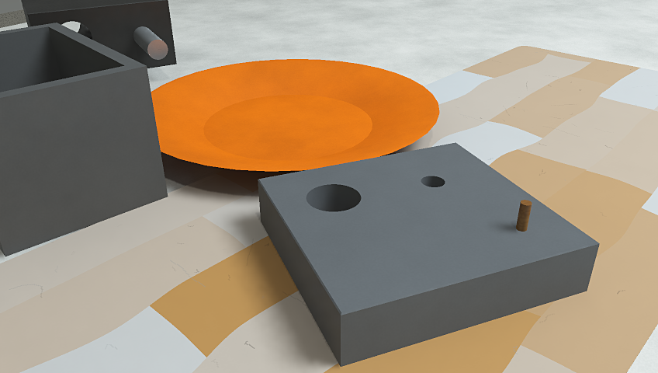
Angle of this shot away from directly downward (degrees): 61
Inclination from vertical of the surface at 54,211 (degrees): 0
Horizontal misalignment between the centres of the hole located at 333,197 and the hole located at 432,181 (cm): 4.9
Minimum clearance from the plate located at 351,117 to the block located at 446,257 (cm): 0.7
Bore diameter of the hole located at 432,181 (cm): 1.1
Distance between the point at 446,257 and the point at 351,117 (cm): 19.4
